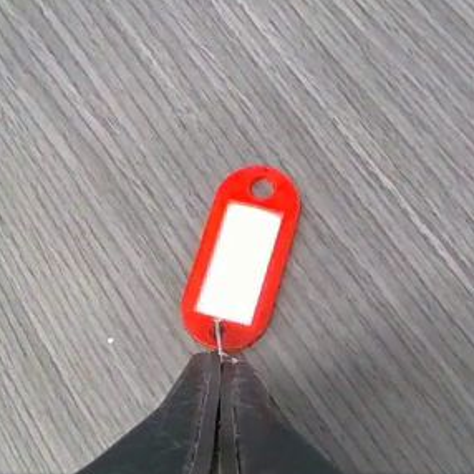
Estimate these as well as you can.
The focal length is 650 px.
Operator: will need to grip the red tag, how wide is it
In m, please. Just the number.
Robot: 0.022
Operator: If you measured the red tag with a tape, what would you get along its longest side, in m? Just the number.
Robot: 0.048
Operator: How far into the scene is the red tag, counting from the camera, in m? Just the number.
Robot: 0.160
